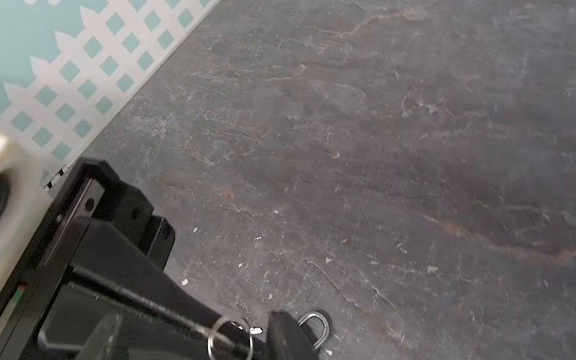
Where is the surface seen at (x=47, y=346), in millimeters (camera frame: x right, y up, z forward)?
(-83, -54, 127)

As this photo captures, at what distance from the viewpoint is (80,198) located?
0.161 m

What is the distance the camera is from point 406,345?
14.63 inches

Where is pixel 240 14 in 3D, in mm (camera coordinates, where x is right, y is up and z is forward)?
(-84, 275, 660)

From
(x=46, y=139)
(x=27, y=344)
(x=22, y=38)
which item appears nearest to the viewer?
(x=27, y=344)

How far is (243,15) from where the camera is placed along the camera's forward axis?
656 millimetres

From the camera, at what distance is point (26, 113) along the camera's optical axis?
609 millimetres

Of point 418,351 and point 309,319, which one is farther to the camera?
point 309,319

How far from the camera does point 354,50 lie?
53.4 cm

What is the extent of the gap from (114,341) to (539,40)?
0.501 metres

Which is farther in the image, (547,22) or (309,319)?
(547,22)

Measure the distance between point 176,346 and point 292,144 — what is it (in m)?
0.378

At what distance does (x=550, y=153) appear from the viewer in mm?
404

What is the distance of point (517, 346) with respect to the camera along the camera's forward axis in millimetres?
352

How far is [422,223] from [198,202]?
0.842 ft

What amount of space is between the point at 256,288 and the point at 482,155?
9.87 inches

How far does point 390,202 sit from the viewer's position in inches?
16.87

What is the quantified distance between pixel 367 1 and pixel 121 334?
570 millimetres

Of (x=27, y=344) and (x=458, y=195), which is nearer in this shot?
(x=27, y=344)

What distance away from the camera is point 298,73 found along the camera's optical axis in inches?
21.64

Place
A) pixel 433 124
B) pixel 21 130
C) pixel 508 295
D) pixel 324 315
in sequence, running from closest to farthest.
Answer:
pixel 508 295
pixel 324 315
pixel 433 124
pixel 21 130

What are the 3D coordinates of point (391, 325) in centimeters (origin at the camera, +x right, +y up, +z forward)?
(8.1, -11.2, 38.1)

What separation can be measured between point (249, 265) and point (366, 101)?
22.6 cm
